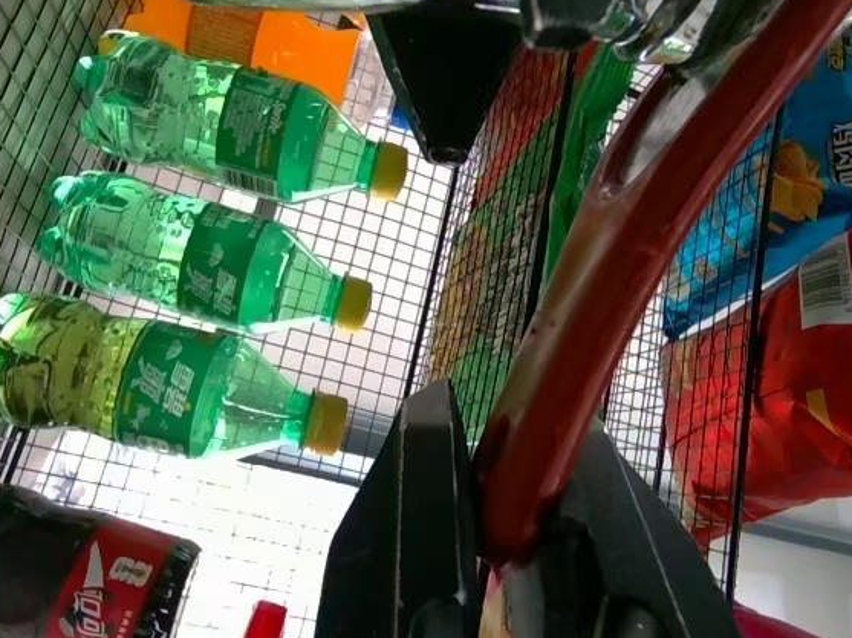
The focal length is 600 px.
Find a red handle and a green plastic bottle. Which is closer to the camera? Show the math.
Red handle: pixel (629, 230), depth ≈ 5.7 cm
Green plastic bottle: pixel (254, 130), depth ≈ 28.6 cm
Comparison: 5.7 < 28.6
Closer: red handle
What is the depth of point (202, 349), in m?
0.267
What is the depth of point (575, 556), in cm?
6.3
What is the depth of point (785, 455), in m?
0.273
